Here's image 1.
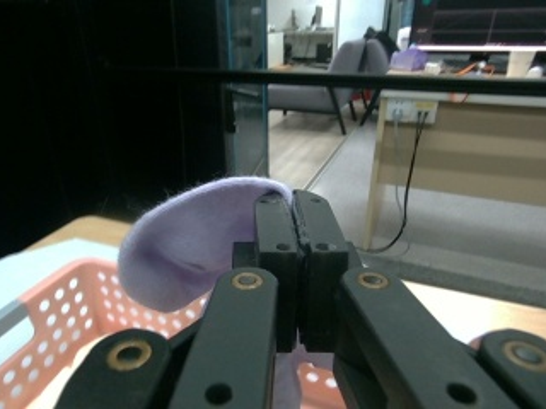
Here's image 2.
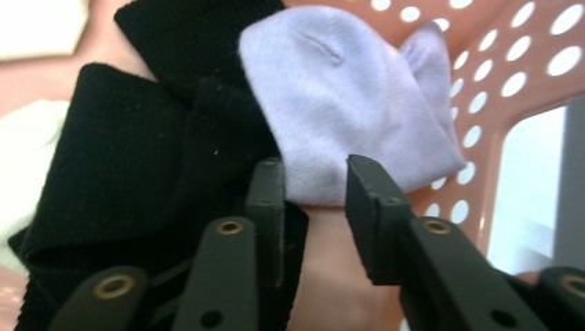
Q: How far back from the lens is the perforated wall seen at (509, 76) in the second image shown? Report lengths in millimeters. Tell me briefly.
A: Somewhere near 107 millimeters.
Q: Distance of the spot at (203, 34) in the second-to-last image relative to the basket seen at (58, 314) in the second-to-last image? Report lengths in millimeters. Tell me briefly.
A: 1231 millimeters or so.
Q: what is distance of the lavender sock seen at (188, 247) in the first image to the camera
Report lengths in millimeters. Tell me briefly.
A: About 134 millimeters from the camera.
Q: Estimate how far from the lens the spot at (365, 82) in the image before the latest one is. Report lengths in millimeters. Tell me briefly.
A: Estimated at 1029 millimeters.
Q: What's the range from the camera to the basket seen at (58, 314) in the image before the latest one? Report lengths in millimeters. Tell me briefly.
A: It's 302 millimeters away.
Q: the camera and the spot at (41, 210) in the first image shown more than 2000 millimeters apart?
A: No
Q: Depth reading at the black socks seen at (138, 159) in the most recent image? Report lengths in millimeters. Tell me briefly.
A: Its depth is about 87 millimeters.
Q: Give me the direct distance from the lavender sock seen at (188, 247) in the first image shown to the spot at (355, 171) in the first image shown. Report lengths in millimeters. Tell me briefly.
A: It's about 2482 millimeters.
